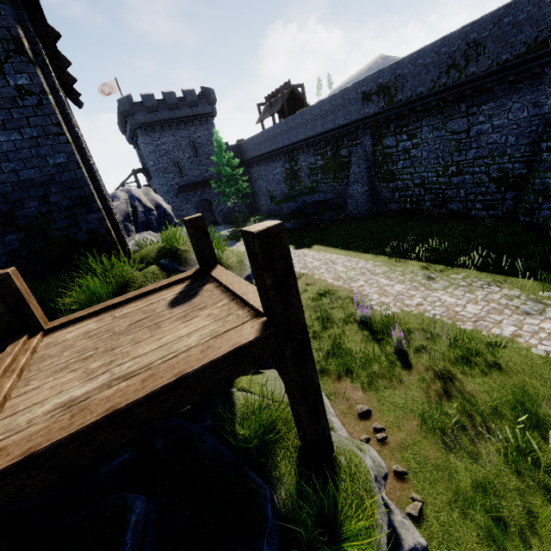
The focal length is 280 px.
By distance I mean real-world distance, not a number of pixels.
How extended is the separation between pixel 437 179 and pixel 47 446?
2280cm

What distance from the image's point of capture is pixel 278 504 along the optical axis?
3158 mm

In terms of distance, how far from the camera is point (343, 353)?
7656mm

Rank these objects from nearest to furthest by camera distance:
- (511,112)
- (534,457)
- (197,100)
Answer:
(534,457)
(511,112)
(197,100)

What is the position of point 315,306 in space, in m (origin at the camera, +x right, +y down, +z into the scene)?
(1.59, 1.22, 10.97)

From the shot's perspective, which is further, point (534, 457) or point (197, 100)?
point (197, 100)

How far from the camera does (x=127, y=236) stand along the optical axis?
477 inches

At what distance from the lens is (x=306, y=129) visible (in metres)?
27.8

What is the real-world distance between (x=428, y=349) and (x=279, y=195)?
112ft

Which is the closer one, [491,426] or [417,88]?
[491,426]

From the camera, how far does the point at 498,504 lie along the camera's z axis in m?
4.26

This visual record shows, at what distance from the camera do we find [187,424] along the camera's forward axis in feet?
12.3

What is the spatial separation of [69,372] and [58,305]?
289cm

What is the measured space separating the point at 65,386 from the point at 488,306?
424 inches

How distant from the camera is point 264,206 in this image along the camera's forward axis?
43.3 meters

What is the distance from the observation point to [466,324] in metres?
8.23

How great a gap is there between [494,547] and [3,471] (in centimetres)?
587

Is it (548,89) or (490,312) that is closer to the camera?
(490,312)

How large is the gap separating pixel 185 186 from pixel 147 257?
112 ft

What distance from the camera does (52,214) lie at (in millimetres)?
6207

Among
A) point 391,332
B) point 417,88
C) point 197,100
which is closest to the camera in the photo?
point 391,332

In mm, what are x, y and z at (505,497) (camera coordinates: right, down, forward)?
(3612, 3477, 4320)

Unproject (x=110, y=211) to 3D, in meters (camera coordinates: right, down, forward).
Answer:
(-4.31, -1.68, 7.21)
